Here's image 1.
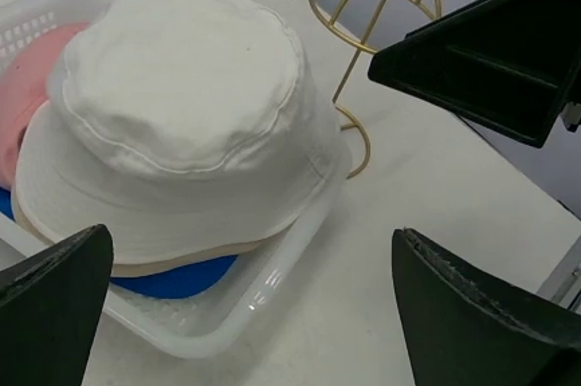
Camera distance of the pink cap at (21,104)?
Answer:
It's 420 millimetres away.
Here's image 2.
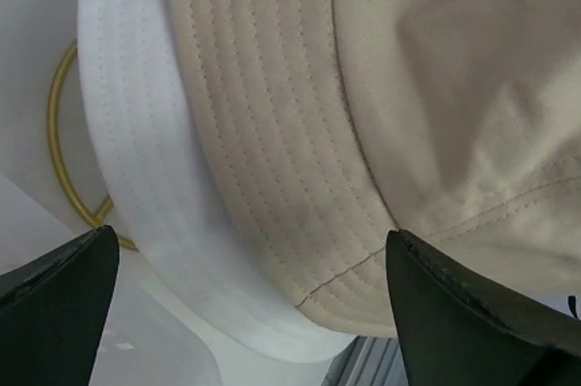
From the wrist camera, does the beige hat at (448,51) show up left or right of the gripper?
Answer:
Easy: right.
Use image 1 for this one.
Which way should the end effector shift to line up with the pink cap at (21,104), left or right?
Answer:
For the pink cap at (21,104), it's left.
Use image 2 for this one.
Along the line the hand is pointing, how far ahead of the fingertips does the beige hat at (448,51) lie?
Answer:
Roughly 42 millimetres.
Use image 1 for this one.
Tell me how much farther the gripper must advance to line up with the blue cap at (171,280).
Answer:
129 millimetres.
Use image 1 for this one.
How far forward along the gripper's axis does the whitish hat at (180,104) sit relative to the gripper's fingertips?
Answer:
Looks like 151 millimetres.
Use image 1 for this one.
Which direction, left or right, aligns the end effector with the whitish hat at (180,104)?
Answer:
Easy: left.
